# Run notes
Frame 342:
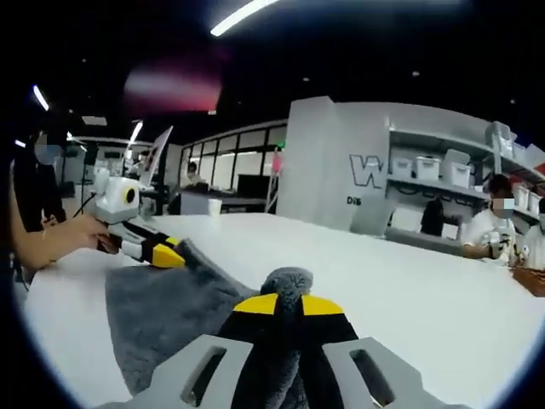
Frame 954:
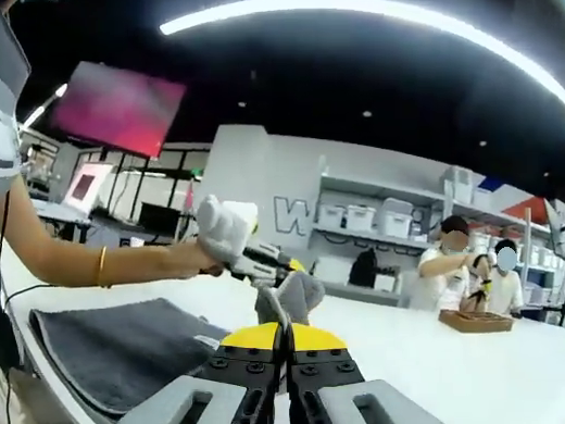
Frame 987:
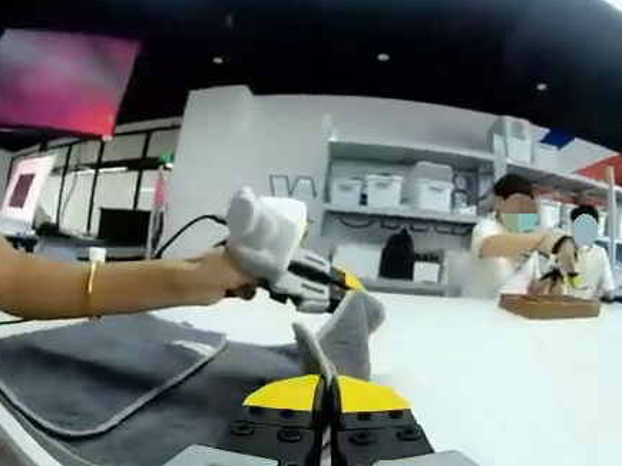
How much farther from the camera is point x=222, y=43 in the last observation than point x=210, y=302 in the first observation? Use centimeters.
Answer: 235 centimeters.
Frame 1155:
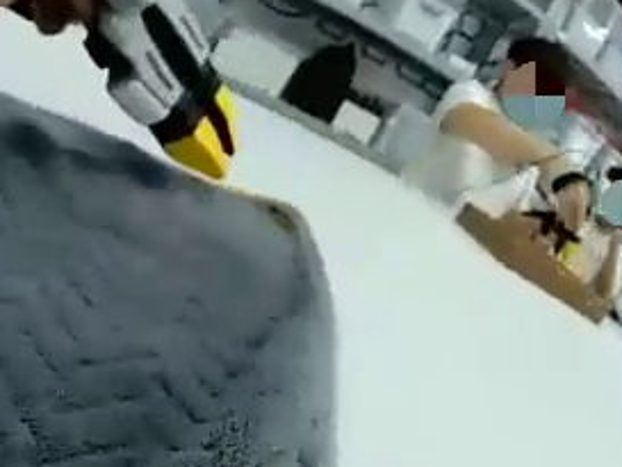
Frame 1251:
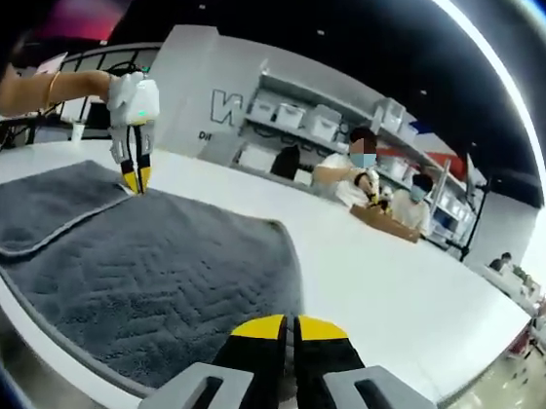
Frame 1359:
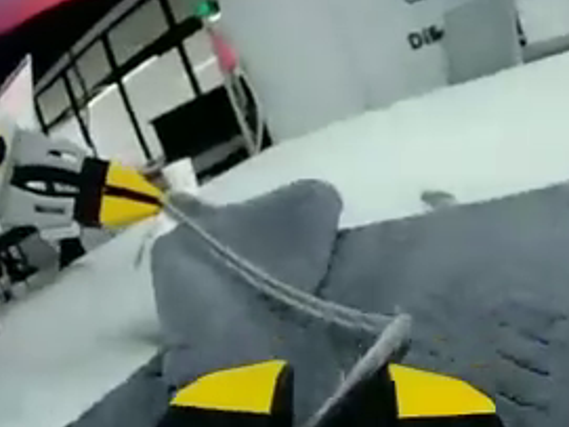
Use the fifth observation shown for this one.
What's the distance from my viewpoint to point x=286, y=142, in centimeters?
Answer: 271 centimeters.
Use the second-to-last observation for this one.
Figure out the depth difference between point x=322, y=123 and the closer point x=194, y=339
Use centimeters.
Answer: 217 centimeters.
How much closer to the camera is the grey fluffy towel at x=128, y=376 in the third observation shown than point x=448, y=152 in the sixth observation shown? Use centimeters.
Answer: 24 centimeters.
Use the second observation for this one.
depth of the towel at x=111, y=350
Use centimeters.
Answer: 21 centimeters.
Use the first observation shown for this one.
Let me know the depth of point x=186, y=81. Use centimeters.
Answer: 51 centimeters.
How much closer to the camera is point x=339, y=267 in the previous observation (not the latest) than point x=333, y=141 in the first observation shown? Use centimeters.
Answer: 224 centimeters.
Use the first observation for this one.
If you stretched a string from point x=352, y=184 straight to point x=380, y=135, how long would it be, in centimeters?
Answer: 88 centimeters.
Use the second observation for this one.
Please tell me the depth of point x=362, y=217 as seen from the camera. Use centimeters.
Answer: 228 centimeters.
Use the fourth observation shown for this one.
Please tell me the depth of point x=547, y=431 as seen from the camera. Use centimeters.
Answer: 26 centimeters.
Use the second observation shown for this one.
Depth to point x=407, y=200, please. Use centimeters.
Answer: 253 centimeters.
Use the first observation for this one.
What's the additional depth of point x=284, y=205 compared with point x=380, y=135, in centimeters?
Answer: 74 centimeters.
